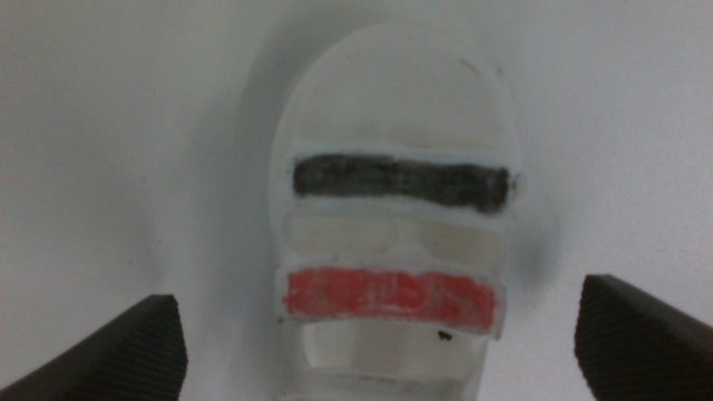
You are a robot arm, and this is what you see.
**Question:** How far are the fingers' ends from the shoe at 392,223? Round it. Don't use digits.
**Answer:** Four centimetres

